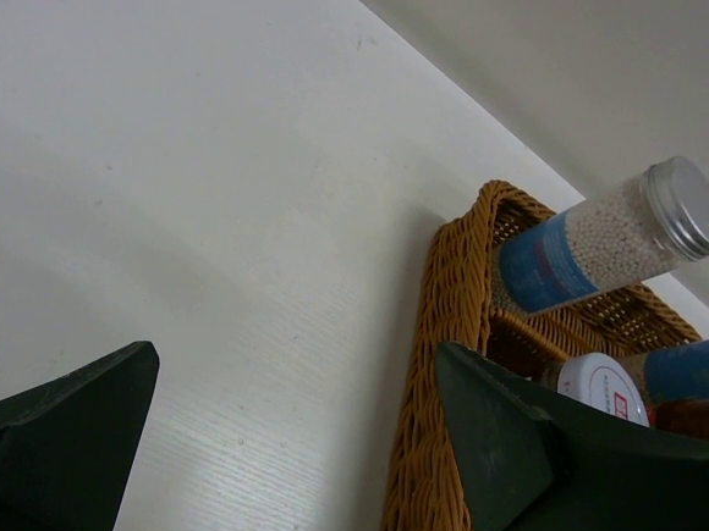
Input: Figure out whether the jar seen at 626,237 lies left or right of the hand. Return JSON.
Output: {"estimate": "right"}
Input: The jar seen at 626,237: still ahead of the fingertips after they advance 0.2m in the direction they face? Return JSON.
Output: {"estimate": false}
